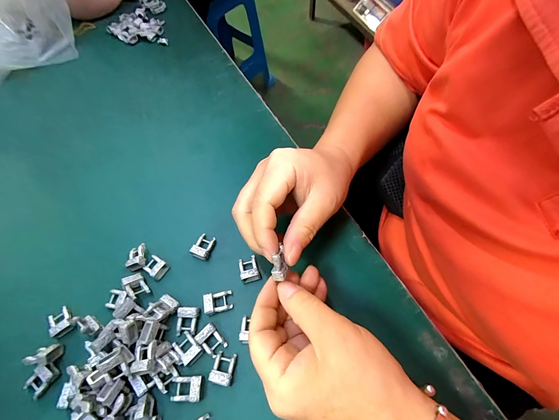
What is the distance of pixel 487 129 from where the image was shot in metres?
0.187

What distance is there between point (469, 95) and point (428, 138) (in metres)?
0.043

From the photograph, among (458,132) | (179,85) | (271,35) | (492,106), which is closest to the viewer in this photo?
(492,106)

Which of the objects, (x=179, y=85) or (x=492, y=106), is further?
(x=179, y=85)

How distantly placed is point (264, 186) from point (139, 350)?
0.159m

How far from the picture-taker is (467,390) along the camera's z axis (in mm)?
213

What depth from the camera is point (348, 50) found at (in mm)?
1500

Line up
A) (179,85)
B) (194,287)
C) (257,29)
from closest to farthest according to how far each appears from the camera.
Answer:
1. (194,287)
2. (179,85)
3. (257,29)

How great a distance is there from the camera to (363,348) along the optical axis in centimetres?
16.1

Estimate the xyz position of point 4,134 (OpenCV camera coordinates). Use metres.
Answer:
(-0.354, -0.097, 0.366)

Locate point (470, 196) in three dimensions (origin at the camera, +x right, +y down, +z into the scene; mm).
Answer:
(136, -9, 202)

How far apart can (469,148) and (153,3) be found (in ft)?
1.721

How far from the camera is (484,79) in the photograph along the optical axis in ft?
0.579

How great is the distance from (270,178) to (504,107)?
0.153 m

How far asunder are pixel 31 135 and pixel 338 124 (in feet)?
1.286

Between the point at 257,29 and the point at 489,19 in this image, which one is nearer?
the point at 489,19

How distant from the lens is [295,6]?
4.780 ft

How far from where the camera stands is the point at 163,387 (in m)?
0.214

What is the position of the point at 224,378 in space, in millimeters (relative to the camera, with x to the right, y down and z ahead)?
(-42, 127, 215)

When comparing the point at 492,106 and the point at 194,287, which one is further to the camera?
the point at 194,287

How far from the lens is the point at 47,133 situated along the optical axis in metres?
0.373

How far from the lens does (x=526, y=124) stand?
0.557ft

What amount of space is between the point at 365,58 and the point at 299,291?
10.79 inches
